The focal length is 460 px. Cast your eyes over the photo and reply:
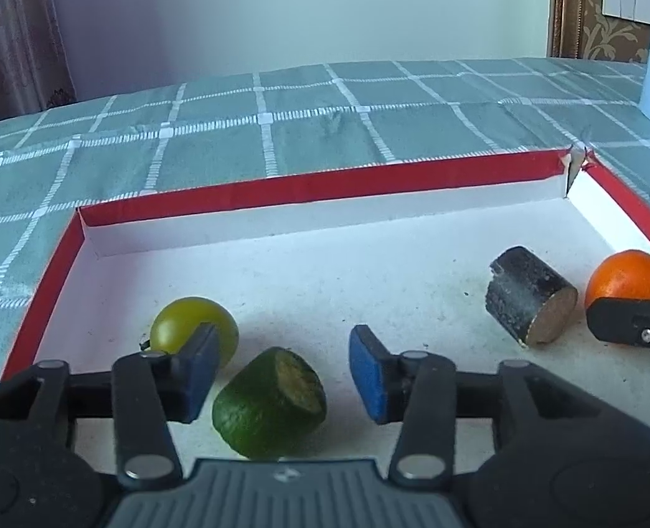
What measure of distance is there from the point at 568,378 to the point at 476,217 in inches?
4.80

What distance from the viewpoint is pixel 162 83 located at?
108.4 cm

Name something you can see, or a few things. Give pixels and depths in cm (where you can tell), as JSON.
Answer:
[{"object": "round green fruit", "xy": [184, 329]}, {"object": "red-rimmed white tray", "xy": [299, 195], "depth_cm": 25.9}, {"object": "dark cylinder", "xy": [530, 304], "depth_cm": 18.1}, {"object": "orange", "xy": [626, 276], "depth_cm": 16.9}]

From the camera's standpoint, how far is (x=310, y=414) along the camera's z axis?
142 millimetres

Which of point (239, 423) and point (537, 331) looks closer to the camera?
point (239, 423)

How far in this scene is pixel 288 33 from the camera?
1.00 meters

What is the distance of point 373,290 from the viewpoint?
0.23m

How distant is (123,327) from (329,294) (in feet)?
0.34

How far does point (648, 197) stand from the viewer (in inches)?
11.47

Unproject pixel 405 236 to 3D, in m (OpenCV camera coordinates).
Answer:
(0.046, -0.015, 0.262)

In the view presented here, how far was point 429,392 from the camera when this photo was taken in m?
0.09

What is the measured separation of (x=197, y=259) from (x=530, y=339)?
6.93 inches

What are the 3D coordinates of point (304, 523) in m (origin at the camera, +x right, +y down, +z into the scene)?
(-0.002, 0.034, 0.053)

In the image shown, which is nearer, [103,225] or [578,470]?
[578,470]

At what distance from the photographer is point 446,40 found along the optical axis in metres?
0.97

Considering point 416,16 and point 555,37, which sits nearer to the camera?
point 555,37

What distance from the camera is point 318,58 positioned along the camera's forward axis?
103.2 centimetres

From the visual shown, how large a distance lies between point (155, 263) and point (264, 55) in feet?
3.06
